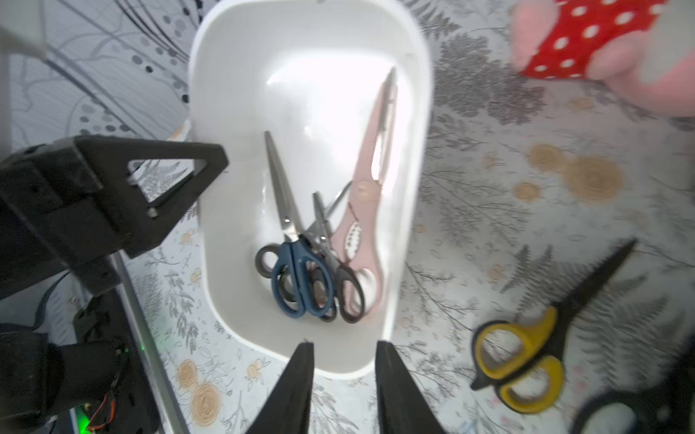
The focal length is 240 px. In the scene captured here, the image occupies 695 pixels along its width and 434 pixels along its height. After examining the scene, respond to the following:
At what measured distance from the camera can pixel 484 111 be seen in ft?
0.898

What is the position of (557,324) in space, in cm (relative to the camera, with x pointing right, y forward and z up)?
(17.6, 20.0, -8.3)

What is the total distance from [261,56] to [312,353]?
208 millimetres

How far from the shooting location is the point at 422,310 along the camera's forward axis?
0.237m

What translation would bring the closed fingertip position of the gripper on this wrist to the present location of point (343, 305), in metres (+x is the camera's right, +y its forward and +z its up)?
(-0.001, 0.133, -0.027)

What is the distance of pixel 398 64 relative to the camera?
0.186m

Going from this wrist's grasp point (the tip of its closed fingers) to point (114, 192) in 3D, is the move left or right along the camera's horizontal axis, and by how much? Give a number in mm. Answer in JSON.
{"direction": "left", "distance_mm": 129}

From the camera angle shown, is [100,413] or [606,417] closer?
[606,417]

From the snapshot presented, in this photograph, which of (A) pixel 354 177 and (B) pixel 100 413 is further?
(B) pixel 100 413

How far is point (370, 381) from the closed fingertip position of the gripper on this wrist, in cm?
17.0

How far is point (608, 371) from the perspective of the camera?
191 millimetres

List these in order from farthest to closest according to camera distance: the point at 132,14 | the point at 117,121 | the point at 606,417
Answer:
1. the point at 117,121
2. the point at 132,14
3. the point at 606,417

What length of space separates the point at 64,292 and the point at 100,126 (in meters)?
0.252

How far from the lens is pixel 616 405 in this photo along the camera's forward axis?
18.5 cm

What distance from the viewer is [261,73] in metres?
0.208

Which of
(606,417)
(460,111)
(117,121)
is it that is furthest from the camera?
(117,121)

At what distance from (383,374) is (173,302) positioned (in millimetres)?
342

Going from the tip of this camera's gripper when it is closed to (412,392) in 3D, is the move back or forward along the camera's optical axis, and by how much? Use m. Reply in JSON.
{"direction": "back", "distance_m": 0.027}

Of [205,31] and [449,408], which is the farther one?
[449,408]

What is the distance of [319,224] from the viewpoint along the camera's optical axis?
0.227 m

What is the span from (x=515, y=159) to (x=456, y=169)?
5.7 centimetres

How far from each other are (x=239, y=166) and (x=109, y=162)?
9.3 cm

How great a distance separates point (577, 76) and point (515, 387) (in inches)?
10.93

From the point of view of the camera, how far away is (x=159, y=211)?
0.522ft

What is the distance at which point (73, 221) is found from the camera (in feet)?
0.409

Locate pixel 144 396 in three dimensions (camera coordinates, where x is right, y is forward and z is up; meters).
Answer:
(-0.233, 0.284, -0.195)

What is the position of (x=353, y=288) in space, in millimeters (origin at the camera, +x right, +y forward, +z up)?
(9, 227, -62)
